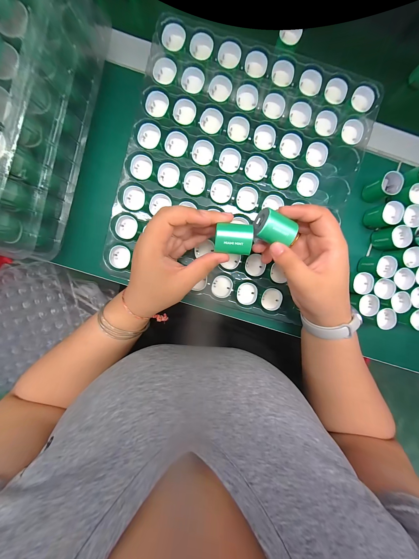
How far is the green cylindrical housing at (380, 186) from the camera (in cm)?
28.6
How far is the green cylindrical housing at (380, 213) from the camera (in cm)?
29.0
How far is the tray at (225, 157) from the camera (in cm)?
27.7
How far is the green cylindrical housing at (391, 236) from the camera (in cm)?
29.2
